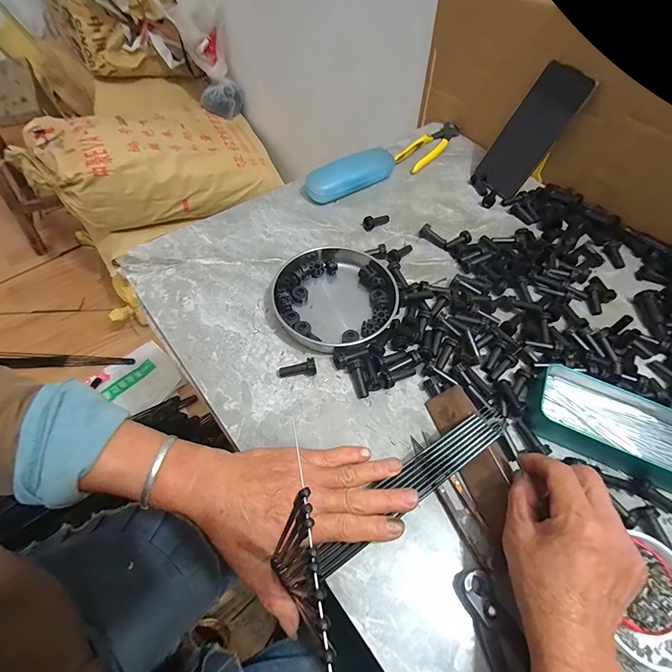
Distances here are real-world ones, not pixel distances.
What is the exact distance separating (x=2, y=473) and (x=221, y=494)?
15.6 cm

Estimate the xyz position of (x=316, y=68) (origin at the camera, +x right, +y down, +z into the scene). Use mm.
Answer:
(-83, -1117, 1512)

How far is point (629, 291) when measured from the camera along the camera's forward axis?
0.480m

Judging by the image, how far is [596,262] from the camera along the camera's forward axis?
0.491 m

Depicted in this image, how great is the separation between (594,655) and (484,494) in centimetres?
11.7

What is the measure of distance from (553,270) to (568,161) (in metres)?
0.223

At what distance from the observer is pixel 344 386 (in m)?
0.378

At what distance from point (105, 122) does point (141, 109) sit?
1.378ft

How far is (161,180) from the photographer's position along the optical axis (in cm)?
104.6

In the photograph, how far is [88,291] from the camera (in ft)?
4.759

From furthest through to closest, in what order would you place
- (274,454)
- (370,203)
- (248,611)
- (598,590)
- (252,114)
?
1. (252,114)
2. (248,611)
3. (370,203)
4. (274,454)
5. (598,590)

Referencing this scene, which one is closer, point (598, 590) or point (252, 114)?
point (598, 590)

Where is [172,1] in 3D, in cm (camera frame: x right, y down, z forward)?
(-53.1, -108.4, 117.5)

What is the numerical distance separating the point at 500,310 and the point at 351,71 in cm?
151.7

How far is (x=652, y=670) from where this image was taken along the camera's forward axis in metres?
0.268

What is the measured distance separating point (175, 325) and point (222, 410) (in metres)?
0.123

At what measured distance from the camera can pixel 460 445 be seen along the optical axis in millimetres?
323

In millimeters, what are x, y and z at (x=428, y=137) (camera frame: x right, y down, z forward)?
(166, -355, 648)

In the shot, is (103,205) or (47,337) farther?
(47,337)

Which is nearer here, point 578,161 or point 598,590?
point 598,590

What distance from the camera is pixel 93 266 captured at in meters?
1.509

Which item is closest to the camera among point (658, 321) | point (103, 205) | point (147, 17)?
point (658, 321)

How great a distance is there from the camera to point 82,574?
0.422 meters
